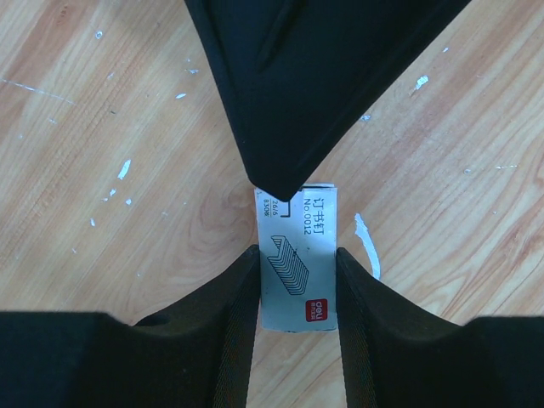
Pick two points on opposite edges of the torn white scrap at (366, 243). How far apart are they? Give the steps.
True span ≈ 2.7 cm
Edge pixels: (355, 216), (379, 274)
Span in pixels = √((379 - 355)² + (274 - 216)²) = 63 px
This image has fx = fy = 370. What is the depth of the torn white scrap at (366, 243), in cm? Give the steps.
Depth = focal length · true span / span in pixels = 370 · 2.7 / 63 = 15.9 cm
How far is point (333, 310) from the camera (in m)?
0.138
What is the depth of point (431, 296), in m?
0.155
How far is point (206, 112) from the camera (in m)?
0.148
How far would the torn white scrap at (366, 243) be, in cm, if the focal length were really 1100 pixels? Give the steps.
Depth = focal length · true span / span in pixels = 1100 · 2.7 / 63 = 47.1 cm
